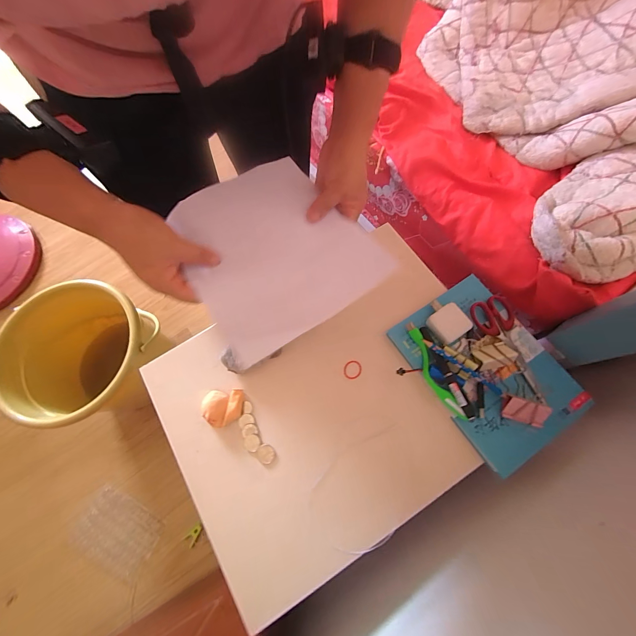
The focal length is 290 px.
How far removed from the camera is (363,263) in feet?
1.161

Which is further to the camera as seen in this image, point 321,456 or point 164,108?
point 164,108

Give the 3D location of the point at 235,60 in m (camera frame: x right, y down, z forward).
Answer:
(-0.102, -0.318, 0.361)

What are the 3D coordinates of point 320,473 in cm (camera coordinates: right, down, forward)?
(0.3, 21.5, 40.5)

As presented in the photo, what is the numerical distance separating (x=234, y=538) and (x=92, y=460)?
0.759 meters

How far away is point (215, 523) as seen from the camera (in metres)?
0.394

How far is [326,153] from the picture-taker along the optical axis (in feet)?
1.172

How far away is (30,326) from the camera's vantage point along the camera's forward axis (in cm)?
75.5

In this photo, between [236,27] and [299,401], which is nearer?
[236,27]

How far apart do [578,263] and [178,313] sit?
3.350 feet

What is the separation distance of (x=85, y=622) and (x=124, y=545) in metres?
0.159

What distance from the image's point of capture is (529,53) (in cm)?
60.7

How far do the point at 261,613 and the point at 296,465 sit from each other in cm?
16.4

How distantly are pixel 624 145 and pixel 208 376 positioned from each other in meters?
0.761

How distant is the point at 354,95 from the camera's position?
0.315 m

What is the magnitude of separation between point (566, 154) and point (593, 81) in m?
0.160

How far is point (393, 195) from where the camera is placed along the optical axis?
650 mm

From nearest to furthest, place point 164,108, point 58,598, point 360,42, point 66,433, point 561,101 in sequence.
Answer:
1. point 360,42
2. point 164,108
3. point 561,101
4. point 58,598
5. point 66,433

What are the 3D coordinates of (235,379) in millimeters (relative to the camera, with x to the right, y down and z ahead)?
(-126, 95, 451)

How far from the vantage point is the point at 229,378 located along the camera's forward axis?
0.451m

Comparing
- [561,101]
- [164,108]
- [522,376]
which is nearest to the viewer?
[522,376]

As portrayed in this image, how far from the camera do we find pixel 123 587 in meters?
0.759

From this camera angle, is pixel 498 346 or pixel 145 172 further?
pixel 145 172
